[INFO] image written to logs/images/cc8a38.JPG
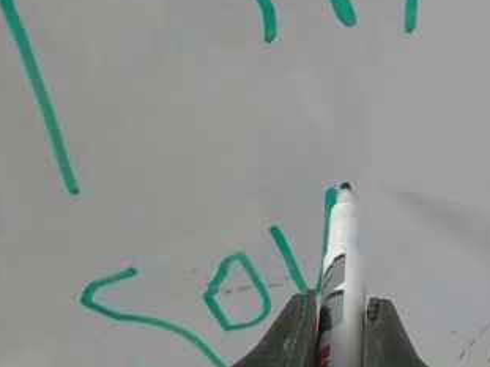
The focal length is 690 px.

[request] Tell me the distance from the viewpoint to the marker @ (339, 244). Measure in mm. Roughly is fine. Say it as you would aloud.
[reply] one hundred sixty-four millimetres
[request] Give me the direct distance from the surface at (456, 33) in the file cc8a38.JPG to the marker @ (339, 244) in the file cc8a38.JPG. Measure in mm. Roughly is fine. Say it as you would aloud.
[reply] sixty-nine millimetres
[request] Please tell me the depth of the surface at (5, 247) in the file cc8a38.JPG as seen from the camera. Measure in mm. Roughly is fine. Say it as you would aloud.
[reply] two hundred twenty-one millimetres
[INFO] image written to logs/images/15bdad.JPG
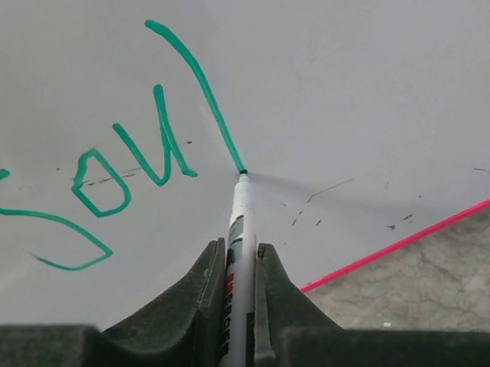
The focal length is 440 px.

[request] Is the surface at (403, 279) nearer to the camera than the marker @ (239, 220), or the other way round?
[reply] the marker @ (239, 220)
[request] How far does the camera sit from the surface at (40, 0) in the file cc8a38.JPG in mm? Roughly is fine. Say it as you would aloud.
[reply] one hundred seventy-six millimetres
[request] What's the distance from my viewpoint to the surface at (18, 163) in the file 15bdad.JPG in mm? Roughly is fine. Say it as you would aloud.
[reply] one hundred seventy-three millimetres
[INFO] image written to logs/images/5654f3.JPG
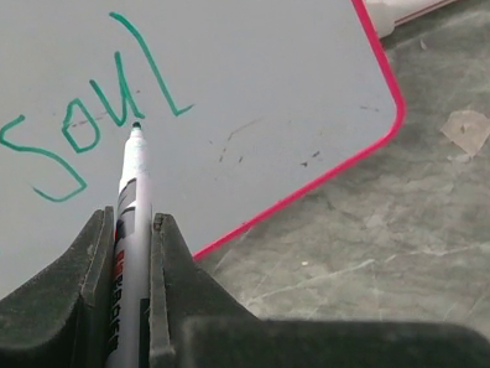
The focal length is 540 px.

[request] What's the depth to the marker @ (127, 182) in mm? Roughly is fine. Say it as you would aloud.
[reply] one hundred fifty-five millimetres
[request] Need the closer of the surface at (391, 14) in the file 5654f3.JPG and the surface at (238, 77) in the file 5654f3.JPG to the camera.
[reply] the surface at (238, 77) in the file 5654f3.JPG
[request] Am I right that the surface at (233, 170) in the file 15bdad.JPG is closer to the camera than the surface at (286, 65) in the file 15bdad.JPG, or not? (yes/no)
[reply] no
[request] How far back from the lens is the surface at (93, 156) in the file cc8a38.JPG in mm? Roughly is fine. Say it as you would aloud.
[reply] two hundred three millimetres
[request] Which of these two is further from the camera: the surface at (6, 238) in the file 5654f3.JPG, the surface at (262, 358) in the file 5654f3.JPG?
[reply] the surface at (6, 238) in the file 5654f3.JPG
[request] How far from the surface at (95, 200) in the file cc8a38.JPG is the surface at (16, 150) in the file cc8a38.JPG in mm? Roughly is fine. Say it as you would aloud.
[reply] twenty-five millimetres
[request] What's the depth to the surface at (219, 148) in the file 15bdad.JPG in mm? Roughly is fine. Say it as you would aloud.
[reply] one hundred eighty-seven millimetres
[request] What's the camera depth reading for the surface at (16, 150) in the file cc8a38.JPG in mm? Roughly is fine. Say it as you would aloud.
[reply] two hundred two millimetres
